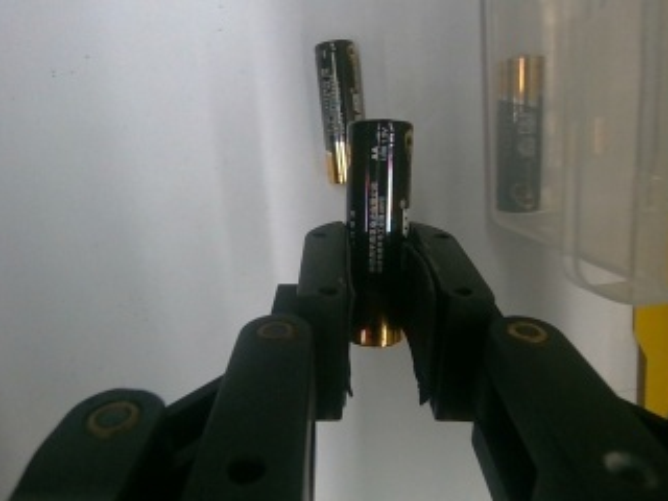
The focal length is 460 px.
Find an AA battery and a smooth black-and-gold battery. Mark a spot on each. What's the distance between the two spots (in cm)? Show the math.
AA battery: pixel (378, 191), depth ≈ 9.4 cm
Smooth black-and-gold battery: pixel (335, 53), depth ≈ 15.4 cm
Difference across the image ≈ 5.6 cm
Depth difference = 15.4 − 9.4 = 6.0 cm
Distance = √(difference across the image² + depth difference²) = √(5.6² + 6.0²) = 8.2 cm
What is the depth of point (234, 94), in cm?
16.5
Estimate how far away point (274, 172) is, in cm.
17.3
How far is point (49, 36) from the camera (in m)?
0.154
